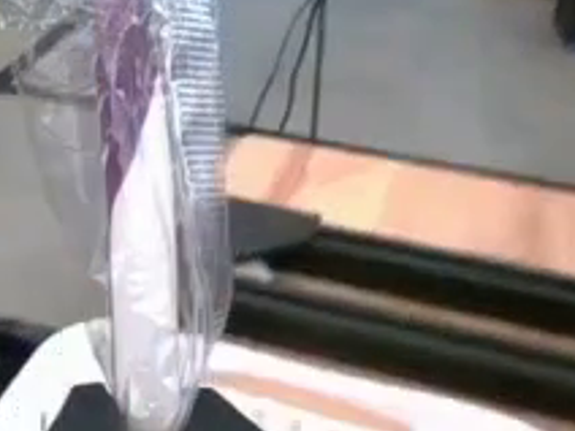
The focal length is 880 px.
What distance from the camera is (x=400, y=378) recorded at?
0.376m

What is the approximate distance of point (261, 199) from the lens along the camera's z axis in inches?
19.14

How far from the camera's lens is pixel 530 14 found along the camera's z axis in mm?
3131

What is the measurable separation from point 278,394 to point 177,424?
0.169 m

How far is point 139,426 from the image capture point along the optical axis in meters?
0.092

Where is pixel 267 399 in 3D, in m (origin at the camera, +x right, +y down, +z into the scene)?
(-0.007, 0.054, 0.262)

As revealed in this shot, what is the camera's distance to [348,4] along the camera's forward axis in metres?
3.127

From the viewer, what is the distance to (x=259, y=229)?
420 mm

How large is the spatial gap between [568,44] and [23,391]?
114.13 inches

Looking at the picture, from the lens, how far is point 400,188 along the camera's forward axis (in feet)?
1.659

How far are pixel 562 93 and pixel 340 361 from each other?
2418 mm

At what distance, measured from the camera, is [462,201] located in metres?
0.500

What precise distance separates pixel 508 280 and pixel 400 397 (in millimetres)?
176

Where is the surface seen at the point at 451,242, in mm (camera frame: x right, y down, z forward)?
(77, 14, 466)

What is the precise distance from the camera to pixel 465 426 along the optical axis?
0.824 feet

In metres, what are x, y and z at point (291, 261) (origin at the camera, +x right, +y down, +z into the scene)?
(0.000, 0.021, 0.417)
